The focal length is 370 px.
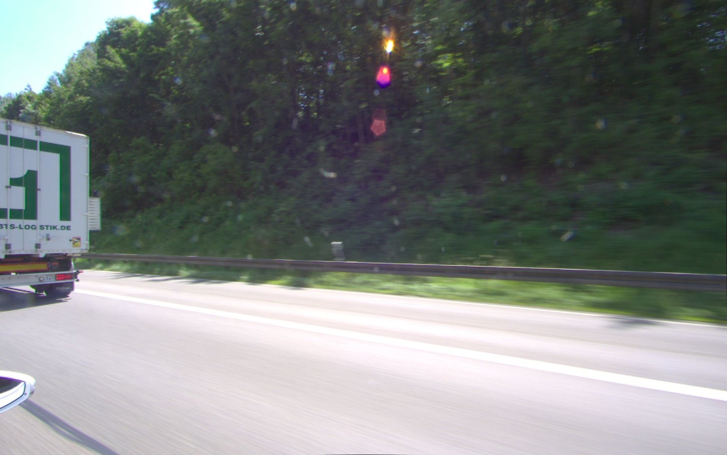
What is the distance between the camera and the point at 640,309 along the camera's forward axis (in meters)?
7.29

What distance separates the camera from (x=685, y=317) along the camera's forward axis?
685 cm

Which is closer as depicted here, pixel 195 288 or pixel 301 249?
pixel 195 288

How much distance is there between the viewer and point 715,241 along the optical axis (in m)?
9.41

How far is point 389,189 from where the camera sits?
19944mm

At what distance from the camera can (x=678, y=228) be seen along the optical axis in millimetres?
9764

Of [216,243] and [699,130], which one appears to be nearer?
[699,130]

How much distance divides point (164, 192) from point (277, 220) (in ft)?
55.4

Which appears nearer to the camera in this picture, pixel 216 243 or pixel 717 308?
pixel 717 308

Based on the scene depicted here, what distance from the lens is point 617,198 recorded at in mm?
12201

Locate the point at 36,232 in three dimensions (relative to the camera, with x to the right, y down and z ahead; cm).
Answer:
(-720, -4, 817)

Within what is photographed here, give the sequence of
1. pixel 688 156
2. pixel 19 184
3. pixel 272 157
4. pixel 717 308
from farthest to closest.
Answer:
1. pixel 272 157
2. pixel 688 156
3. pixel 19 184
4. pixel 717 308

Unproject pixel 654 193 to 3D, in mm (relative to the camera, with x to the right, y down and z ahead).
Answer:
(9045, -1215, 11562)

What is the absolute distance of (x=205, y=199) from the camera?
2951 centimetres

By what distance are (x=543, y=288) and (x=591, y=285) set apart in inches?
66.8

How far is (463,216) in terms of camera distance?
47.6 ft

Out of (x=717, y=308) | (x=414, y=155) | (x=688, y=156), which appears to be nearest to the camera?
(x=717, y=308)

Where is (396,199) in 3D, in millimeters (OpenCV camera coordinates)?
(1555, -1597, 17774)

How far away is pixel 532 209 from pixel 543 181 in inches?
120

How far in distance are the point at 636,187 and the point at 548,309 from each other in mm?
8244

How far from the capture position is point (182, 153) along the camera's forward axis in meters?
29.7

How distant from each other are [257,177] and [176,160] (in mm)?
9882

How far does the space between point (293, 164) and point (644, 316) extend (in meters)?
21.7
